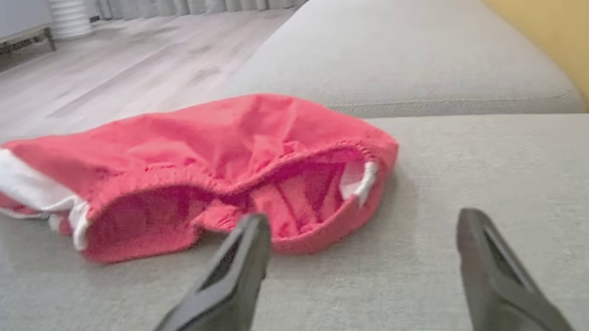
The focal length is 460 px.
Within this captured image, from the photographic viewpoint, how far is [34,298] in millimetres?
271

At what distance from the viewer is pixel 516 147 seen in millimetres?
355

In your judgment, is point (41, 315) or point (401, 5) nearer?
point (41, 315)

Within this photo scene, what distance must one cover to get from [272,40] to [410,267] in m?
0.820

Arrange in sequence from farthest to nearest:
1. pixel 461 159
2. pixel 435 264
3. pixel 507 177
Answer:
1. pixel 461 159
2. pixel 507 177
3. pixel 435 264

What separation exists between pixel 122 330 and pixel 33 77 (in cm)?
261.1

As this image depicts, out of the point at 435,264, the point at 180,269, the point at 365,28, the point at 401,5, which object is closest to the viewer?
the point at 435,264

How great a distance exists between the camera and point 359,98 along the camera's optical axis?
637 millimetres

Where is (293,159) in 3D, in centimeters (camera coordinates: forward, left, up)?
(28.0, 0.0, 0.3)

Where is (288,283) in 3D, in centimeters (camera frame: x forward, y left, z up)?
(24.8, 0.3, -6.4)

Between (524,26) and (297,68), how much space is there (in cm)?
58.0

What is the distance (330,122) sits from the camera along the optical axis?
318 mm

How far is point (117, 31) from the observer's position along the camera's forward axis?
3.460 meters

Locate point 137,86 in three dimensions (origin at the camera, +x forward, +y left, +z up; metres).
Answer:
(2.140, 0.674, 0.339)

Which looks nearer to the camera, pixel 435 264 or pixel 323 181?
pixel 435 264

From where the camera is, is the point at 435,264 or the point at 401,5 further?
the point at 401,5

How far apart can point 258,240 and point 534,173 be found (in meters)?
0.274

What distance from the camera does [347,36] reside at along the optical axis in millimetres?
853

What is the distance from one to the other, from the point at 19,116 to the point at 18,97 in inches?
12.30

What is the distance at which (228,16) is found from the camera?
367.0 centimetres

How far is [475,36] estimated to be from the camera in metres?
0.810

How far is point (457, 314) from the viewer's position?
0.213m

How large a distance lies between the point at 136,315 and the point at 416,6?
1.046 meters
